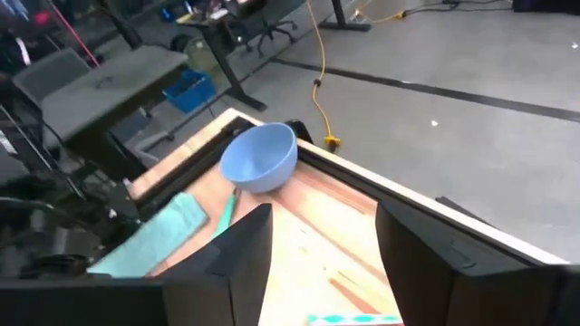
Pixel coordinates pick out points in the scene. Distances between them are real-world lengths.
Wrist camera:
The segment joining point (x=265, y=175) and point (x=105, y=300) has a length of 459 millimeters.
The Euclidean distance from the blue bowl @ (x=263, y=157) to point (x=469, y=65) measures 1974 millimeters.
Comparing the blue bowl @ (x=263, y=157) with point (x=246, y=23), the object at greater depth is point (x=246, y=23).
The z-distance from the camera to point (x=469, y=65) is 1988 millimeters.
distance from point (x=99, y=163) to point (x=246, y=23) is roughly 3187 millimeters
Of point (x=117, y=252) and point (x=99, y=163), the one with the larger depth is point (x=99, y=163).
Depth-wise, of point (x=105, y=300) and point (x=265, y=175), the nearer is point (x=105, y=300).
